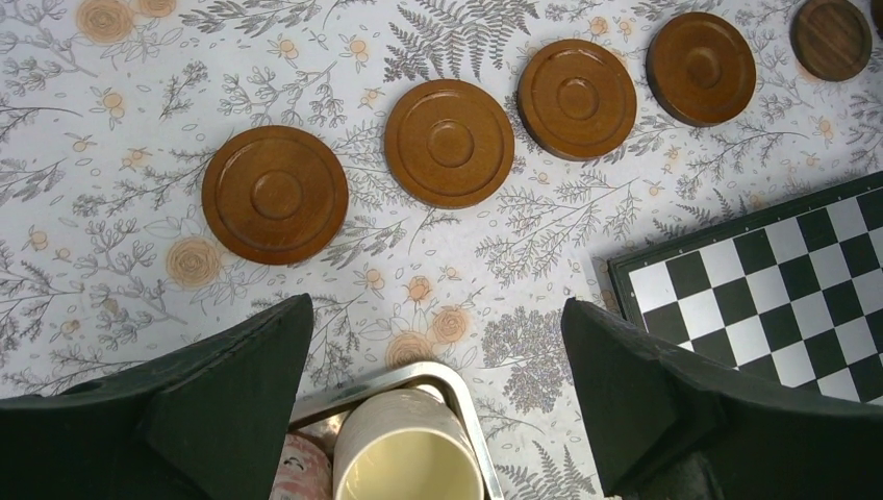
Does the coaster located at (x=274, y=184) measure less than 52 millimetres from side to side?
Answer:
No
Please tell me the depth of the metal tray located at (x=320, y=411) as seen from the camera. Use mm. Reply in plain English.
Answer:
The estimated depth of the metal tray located at (x=320, y=411) from the camera is 337 millimetres.
